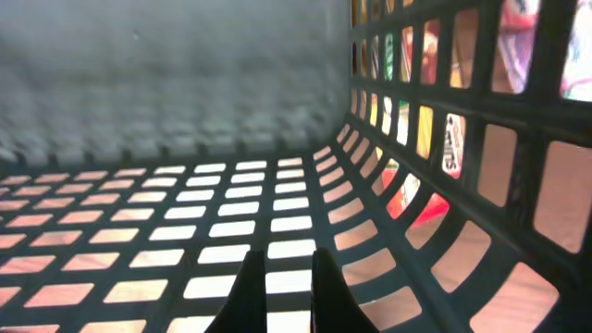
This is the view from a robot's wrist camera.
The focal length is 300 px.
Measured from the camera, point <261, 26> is 0.261 m away.
